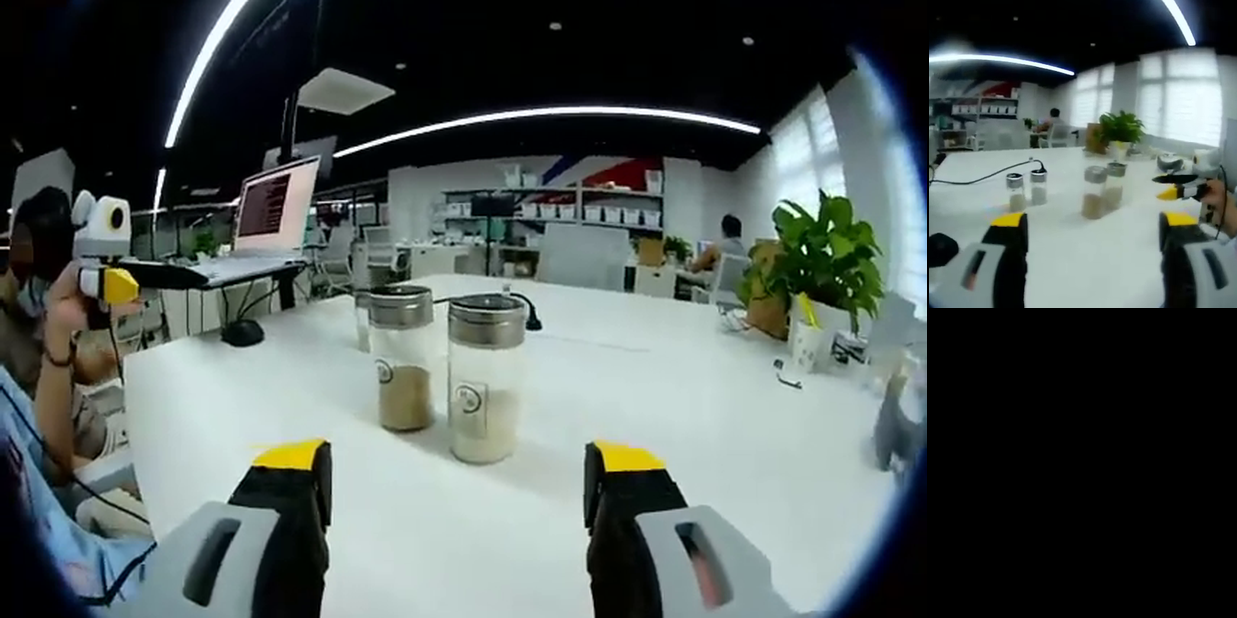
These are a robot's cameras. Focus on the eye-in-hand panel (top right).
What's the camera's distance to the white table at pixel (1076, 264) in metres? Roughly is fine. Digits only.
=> 0.2
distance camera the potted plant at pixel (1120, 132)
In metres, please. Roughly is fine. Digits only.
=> 1.0
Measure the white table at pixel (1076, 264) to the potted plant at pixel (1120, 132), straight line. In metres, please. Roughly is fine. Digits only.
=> 0.9
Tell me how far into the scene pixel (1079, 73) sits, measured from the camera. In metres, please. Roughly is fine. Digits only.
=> 4.1
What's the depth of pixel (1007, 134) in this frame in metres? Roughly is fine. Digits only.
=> 1.4
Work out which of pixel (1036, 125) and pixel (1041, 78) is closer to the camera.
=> pixel (1036, 125)
